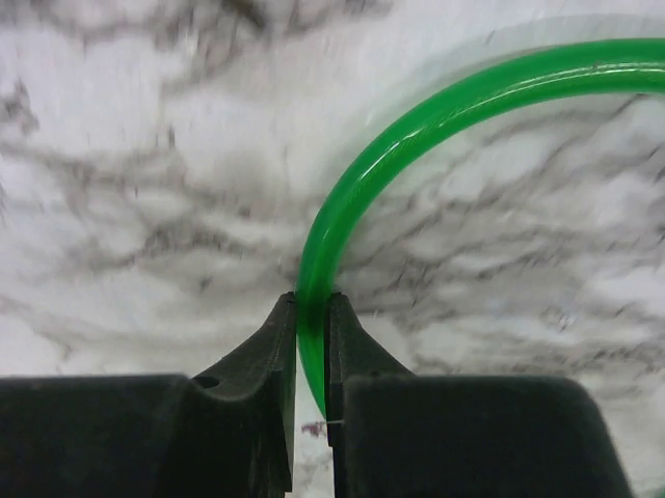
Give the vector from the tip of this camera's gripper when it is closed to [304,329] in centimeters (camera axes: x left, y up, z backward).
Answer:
(0.5, -0.9, -0.1)

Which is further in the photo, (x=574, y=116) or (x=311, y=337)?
(x=311, y=337)

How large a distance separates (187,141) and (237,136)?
18mm

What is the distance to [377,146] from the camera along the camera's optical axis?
120 mm

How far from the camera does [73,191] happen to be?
148 millimetres

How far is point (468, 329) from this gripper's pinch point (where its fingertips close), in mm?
56

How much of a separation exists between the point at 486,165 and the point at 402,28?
0.047 metres

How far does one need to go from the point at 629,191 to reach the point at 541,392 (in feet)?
0.388

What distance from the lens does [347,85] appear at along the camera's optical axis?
11.9 centimetres

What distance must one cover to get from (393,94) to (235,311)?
0.100 metres

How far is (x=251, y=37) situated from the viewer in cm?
11.7

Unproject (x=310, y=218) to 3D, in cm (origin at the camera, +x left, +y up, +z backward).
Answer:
(0.9, 1.2, -14.0)

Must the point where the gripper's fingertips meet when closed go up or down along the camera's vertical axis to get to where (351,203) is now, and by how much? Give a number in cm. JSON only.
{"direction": "up", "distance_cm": 3.4}

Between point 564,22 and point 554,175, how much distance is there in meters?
0.041

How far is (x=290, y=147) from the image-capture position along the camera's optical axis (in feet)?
0.427

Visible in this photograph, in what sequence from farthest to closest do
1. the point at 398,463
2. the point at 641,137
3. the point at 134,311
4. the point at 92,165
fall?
the point at 134,311 → the point at 92,165 → the point at 641,137 → the point at 398,463

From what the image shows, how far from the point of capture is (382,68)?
11.6 cm

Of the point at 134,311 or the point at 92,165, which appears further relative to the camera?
the point at 134,311

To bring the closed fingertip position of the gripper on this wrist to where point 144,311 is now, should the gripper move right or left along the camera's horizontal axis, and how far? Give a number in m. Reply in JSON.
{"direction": "left", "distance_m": 0.074}

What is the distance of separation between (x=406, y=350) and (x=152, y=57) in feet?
0.440

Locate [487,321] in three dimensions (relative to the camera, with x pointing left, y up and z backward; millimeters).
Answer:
(-56, -25, -149)

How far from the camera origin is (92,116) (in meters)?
0.134

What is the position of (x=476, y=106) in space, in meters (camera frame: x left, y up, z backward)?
(-0.038, 0.039, -0.110)

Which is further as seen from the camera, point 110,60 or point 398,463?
point 110,60

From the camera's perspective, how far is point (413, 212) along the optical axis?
0.134 metres

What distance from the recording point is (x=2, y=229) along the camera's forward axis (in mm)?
161

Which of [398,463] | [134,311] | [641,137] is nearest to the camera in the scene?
[398,463]
